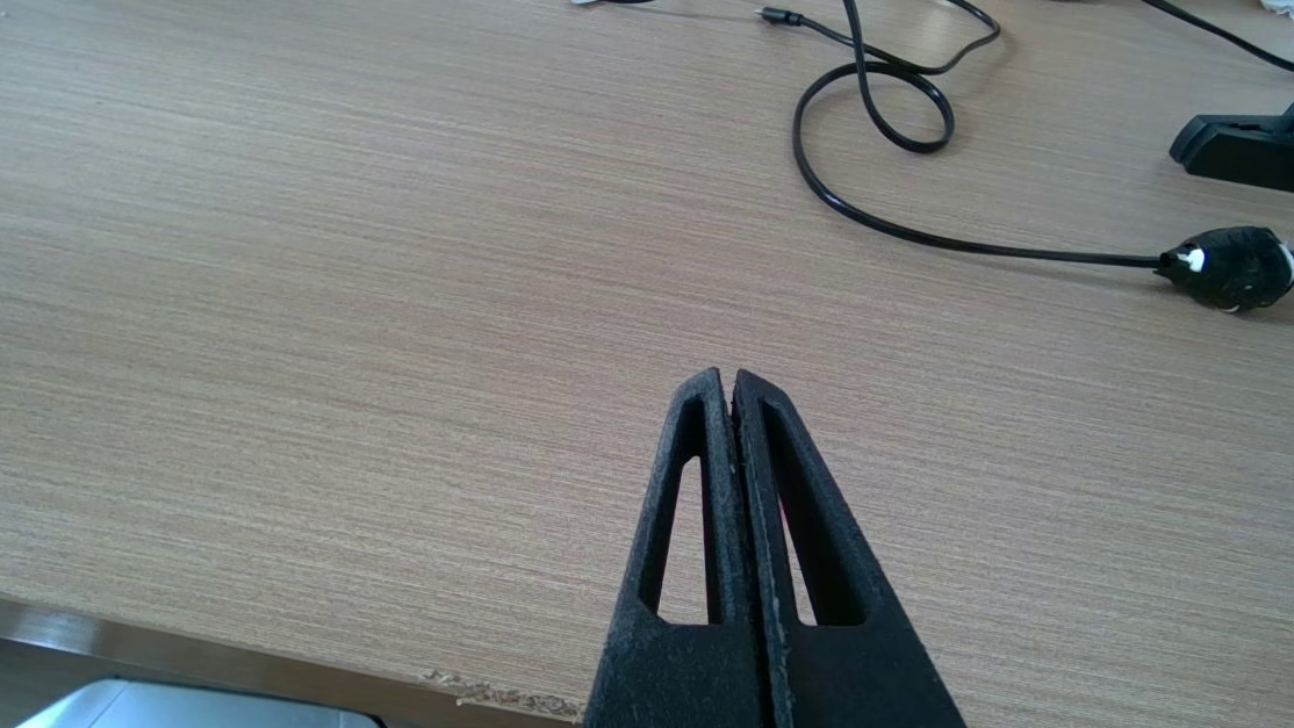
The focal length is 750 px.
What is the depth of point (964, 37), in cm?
41.6
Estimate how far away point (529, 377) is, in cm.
24.5
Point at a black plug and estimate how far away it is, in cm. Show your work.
Pixel: (1233, 265)
Edges: (1224, 228), (1242, 311)
Size in the image = √((1242 − 1224)² + (311 − 228)²) = 85 px
Real size ≈ 3.4 cm
Depth = focal length × real size ÷ size in the image = 750 × 3.4 ÷ 85 = 30.0 cm
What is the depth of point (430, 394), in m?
0.237
